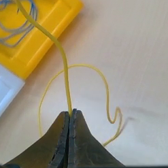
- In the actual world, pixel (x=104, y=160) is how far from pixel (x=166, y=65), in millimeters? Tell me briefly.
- Roughly 225 millimetres.
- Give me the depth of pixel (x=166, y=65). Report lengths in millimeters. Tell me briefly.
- I'd say 287 millimetres.
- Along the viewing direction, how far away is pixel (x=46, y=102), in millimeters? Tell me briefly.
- About 337 millimetres from the camera.
